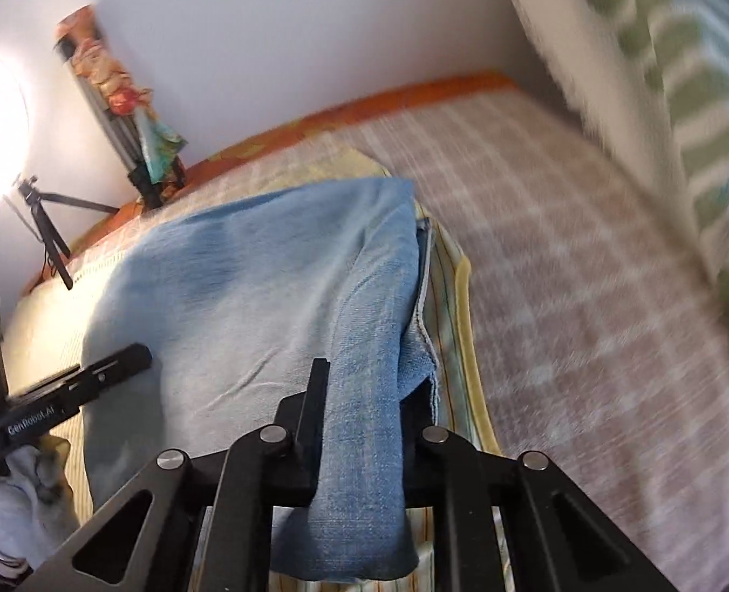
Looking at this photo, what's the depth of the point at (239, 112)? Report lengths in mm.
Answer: about 400 mm
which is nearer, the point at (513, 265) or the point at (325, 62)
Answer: the point at (513, 265)
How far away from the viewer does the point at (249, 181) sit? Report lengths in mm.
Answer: about 389 mm
